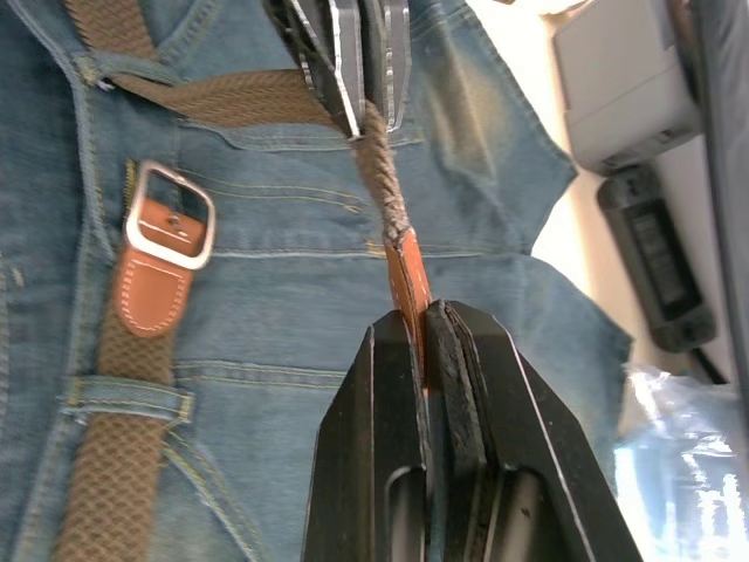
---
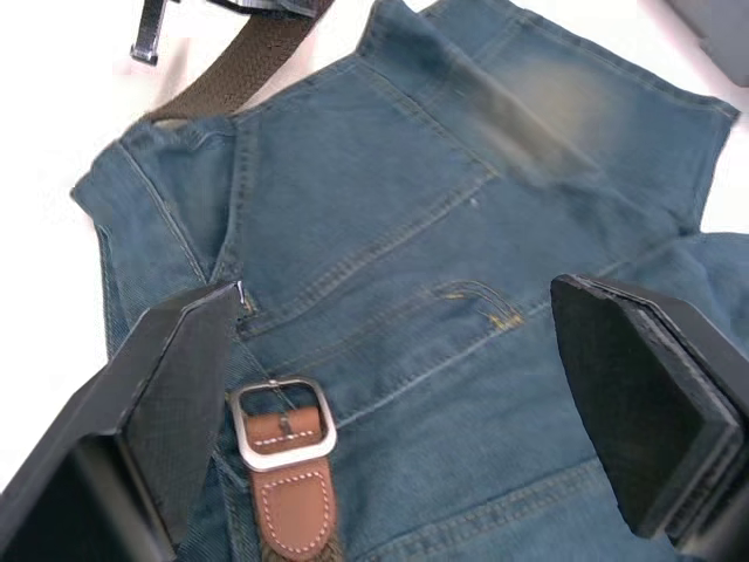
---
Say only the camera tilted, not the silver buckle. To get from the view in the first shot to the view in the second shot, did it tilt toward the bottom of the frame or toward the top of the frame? Toward the top of the frame.
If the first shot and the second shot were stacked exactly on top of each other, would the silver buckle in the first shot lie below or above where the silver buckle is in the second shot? Above.
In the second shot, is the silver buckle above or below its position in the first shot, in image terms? Below.
